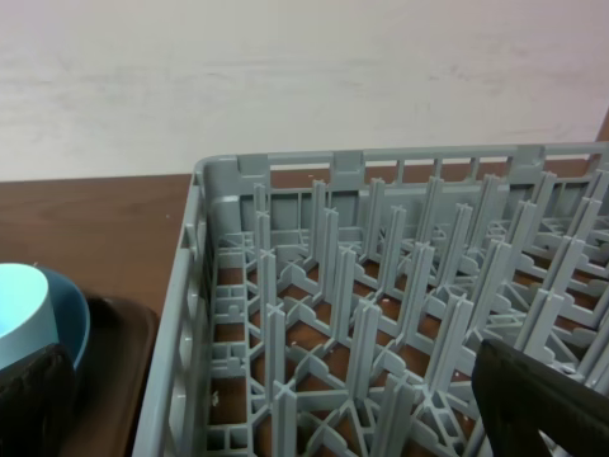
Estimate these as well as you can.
Say someone nudges the blue plate at (71, 311) straight away from the middle of the picture. Would it slide left or right? Return JSON.
Answer: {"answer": "left"}
Someone directly behind the camera, looking where it looks, wants to face the blue plate at (71, 311). Should they turn right or left? Return JSON.
Answer: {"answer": "left"}
